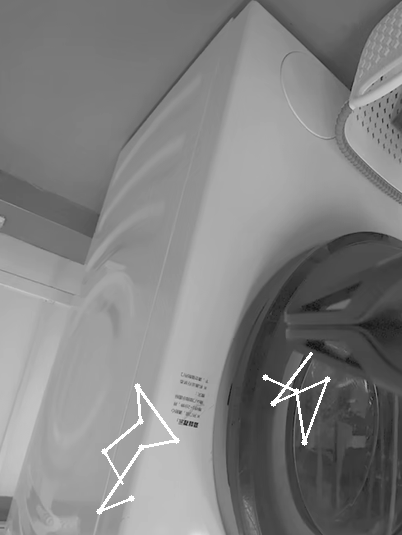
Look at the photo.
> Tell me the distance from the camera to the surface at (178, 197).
Somewhere near 47.7 cm.
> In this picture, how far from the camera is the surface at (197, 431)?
36.0 cm, roughly.
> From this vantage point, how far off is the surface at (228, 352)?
The camera is 39.2 cm from the surface at (228, 352).
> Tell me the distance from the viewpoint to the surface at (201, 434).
Approximately 36.1 cm.
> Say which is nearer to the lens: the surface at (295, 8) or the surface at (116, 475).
Looks like the surface at (116, 475).
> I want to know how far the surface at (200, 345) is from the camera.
Roughly 38.0 cm.
